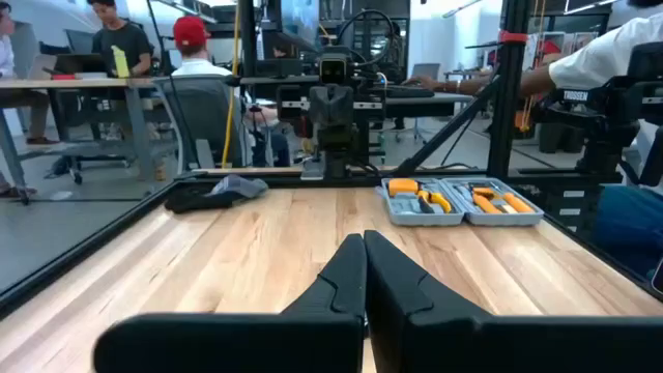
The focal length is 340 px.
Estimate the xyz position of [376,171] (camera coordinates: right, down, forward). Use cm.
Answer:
(10.1, -4.4, 80.2)

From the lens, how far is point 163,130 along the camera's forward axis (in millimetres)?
3340

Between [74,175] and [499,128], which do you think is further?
[74,175]

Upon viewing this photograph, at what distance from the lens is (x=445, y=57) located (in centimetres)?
497.6

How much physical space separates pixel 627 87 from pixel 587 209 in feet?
0.893

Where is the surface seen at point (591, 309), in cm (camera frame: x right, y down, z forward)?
(28.4, 13.2, 36.7)

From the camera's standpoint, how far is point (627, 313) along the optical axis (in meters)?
0.360

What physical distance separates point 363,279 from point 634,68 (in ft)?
2.982

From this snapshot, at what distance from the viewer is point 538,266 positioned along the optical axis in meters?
0.448

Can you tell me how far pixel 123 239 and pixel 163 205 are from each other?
146 mm

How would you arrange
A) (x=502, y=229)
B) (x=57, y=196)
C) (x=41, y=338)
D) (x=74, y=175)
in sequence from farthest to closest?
1. (x=74, y=175)
2. (x=57, y=196)
3. (x=502, y=229)
4. (x=41, y=338)

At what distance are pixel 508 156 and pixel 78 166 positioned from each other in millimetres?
3884

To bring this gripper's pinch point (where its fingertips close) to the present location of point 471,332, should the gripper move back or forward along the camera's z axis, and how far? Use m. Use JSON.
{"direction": "back", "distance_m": 0.072}

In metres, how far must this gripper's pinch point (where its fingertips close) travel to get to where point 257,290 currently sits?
0.341

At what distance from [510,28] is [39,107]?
146.91 inches

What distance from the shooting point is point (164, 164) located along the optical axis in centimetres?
321.0

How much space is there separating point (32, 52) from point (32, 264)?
191.2cm

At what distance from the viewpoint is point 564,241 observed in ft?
1.673

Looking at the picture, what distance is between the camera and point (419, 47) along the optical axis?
491.2cm

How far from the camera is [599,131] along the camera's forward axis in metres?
0.743

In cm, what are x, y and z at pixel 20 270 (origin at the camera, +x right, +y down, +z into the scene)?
(-167.6, 43.3, 177.7)

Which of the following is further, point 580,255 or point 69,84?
point 69,84

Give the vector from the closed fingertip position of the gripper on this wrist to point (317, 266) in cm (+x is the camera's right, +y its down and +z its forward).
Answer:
(-3.3, 8.7, 35.6)

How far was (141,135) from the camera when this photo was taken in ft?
9.127

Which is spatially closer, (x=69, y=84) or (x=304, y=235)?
(x=304, y=235)

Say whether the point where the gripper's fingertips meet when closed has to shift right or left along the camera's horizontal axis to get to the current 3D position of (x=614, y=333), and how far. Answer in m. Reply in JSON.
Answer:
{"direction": "right", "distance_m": 0.019}

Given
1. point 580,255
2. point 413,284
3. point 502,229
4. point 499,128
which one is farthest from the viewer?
point 499,128
